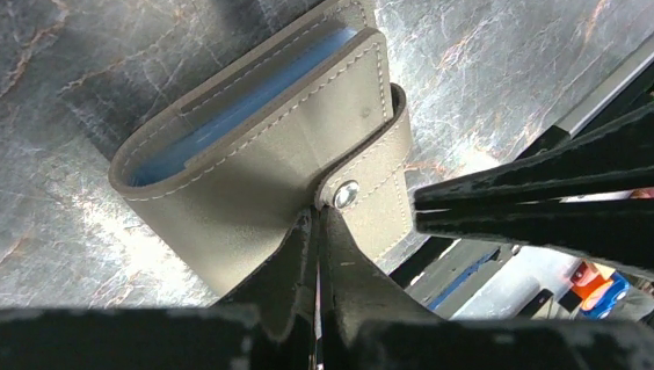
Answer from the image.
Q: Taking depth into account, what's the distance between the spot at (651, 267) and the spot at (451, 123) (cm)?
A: 13.7 centimeters.
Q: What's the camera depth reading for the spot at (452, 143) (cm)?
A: 22.6 centimeters.
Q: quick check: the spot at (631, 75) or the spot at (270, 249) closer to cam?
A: The spot at (270, 249).
